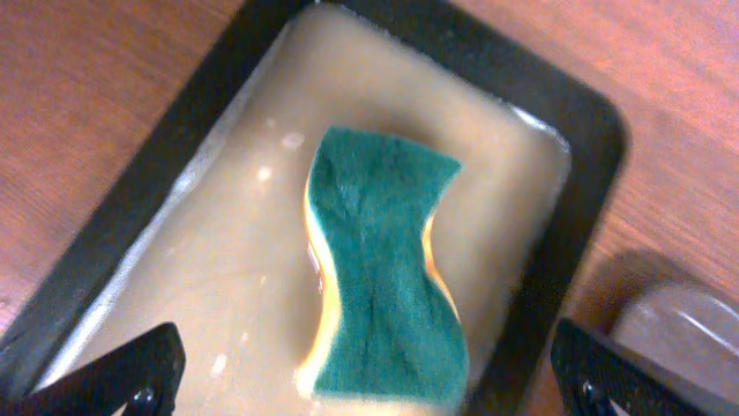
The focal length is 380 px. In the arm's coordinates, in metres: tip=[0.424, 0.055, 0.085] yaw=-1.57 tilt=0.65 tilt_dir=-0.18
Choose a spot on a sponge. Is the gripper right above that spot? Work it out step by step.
Sponge: pixel (388, 353)
Where the gripper would land: (346, 316)
Offset right in the image: about 0.018 m
Offset up in the image: about -0.015 m
Image right, in the arm's axes = (cos(yaw), sin(yaw)) = (cos(-1.57), sin(-1.57)) = (0.001, -1.000)
Image up, in the arm's axes = (-sin(yaw), cos(yaw)) = (1.000, 0.001)
Move = offset right * image right + offset up * image up = 0.018 * (0.001, -1.000) + (-0.015) * (1.000, 0.001) = (-0.015, -0.018) m
Goal = tip + move = (0.424, 0.055) + (-0.015, -0.018) = (0.409, 0.037) m
Length of the move = sqrt((-0.015)^2 + (-0.018)^2) = 0.023 m
Lined up (within 0.02 m)? 0.023 >= 0.02, so no
